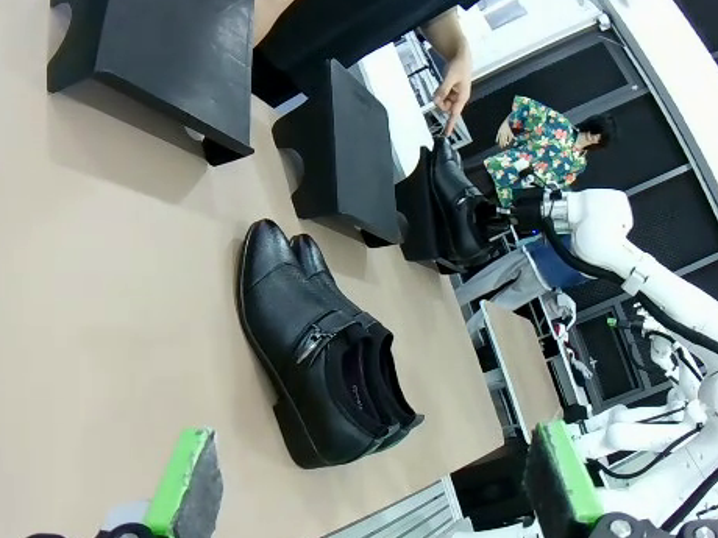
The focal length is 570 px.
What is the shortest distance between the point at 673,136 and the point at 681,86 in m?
0.425

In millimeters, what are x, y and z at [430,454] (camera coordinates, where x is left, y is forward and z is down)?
(-107, 823, 282)

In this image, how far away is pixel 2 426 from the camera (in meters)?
0.285

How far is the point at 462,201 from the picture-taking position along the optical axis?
114.2 cm

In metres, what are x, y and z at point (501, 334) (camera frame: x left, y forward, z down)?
(-0.575, 2.223, 0.264)

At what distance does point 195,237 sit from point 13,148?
210mm

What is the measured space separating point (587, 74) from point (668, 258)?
1690 mm

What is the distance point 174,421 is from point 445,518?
883 millimetres

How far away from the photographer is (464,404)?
1075mm

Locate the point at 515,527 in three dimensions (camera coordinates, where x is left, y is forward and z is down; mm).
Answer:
(-315, 1032, 524)

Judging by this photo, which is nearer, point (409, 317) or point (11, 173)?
point (11, 173)

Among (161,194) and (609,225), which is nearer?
(161,194)

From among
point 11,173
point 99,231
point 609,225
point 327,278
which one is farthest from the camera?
point 609,225

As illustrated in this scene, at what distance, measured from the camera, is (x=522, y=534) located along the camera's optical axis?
1.002 metres

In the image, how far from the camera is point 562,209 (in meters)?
1.054

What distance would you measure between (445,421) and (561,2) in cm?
445.8

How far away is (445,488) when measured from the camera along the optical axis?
1.191 meters

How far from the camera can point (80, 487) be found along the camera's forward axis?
31.6cm

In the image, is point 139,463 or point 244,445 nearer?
point 139,463

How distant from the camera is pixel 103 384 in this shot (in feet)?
1.219

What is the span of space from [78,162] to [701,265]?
4.527 meters

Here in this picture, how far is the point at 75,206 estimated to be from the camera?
16.15 inches

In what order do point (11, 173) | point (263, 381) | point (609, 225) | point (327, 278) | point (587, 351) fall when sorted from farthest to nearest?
point (587, 351), point (609, 225), point (327, 278), point (263, 381), point (11, 173)
